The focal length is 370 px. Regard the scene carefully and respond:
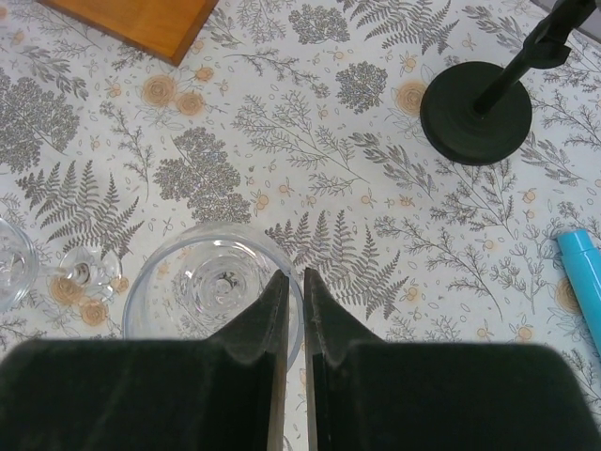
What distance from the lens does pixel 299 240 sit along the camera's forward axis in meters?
0.39

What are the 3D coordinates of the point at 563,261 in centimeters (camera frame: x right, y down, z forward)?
(26.3, 3.2, 36.5)

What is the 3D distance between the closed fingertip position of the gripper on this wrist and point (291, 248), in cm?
23.9

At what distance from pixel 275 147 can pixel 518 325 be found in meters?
0.31

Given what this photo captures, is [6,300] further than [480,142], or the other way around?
[480,142]

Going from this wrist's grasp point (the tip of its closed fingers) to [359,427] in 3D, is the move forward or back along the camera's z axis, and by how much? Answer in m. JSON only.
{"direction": "back", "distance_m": 0.118}

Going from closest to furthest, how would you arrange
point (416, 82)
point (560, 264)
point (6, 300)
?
point (6, 300), point (560, 264), point (416, 82)

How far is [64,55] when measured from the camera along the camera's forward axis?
434 mm

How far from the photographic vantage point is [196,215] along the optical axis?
39.7 centimetres

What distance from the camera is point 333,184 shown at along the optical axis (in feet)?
1.30

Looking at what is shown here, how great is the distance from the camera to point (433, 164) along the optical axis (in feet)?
1.29

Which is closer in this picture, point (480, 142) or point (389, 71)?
point (480, 142)

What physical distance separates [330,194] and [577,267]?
9.85 inches

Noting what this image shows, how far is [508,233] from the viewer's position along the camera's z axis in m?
0.38

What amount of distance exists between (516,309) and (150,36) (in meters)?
0.49

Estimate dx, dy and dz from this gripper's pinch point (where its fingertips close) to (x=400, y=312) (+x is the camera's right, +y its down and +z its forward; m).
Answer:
(0.102, 0.065, 0.224)

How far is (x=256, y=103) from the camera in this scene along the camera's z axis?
41.4 centimetres

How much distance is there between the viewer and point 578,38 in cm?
41.1

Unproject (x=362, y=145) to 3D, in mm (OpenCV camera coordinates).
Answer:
(66, -92, 401)

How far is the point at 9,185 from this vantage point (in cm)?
41.3

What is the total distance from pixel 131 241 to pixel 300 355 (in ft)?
0.71

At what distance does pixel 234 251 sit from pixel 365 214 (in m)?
0.22

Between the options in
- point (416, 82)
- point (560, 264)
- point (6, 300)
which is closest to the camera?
point (6, 300)

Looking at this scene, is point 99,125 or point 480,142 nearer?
point 480,142

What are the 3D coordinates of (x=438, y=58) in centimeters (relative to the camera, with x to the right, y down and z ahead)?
(15.5, -19.3, 41.3)

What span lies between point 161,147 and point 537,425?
0.43 meters

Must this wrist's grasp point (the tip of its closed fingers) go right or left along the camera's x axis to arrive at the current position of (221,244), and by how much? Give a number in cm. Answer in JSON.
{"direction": "left", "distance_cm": 4.2}
